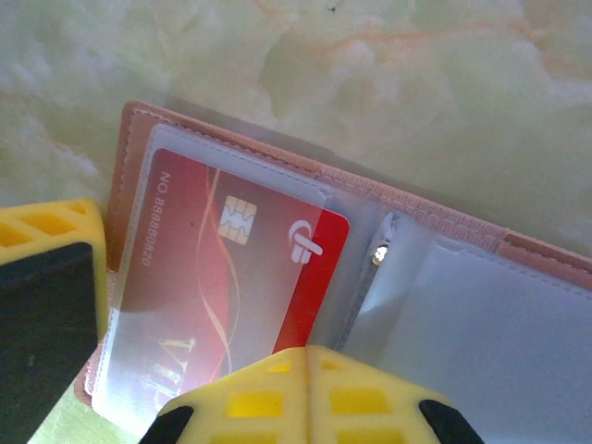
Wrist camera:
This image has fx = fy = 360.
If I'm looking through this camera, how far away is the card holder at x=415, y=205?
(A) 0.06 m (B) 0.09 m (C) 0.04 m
(B) 0.09 m
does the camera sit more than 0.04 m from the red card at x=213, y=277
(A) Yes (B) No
(A) Yes
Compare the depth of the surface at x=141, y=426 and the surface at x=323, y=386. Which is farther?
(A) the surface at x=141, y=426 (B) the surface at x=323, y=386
(A) the surface at x=141, y=426
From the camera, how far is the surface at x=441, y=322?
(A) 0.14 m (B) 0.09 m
(B) 0.09 m
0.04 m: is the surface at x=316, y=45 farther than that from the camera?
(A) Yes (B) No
(A) Yes
